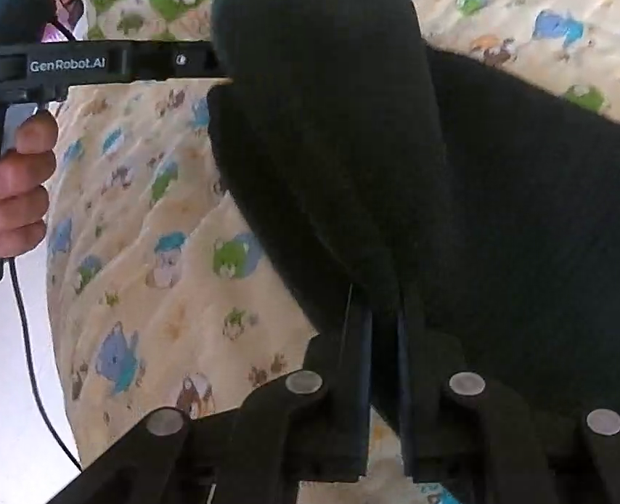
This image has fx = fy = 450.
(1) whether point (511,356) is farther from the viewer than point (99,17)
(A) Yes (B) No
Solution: B
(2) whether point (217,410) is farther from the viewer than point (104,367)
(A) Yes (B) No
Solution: B
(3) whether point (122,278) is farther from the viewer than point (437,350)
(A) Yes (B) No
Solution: A
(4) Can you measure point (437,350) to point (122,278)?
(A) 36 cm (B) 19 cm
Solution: B
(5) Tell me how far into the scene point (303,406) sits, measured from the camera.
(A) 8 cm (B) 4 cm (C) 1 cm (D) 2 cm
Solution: A
